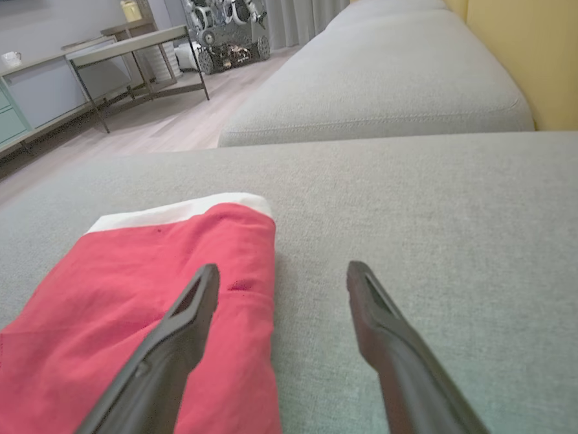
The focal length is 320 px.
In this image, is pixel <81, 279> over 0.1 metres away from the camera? yes
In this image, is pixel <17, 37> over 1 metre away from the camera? yes
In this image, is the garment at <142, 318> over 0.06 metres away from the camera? yes
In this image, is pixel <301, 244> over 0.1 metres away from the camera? yes
